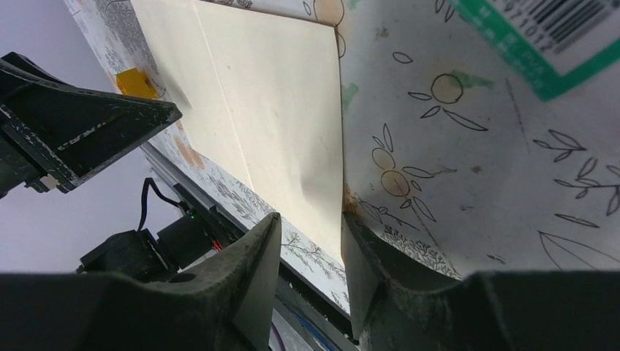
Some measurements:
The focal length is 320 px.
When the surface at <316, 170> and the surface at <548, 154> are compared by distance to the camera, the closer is the surface at <548, 154>.
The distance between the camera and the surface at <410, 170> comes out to 104 millimetres.
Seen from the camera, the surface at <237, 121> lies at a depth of 191 millimetres.
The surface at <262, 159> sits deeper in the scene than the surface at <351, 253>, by 79 millimetres.
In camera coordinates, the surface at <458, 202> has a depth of 95 millimetres.
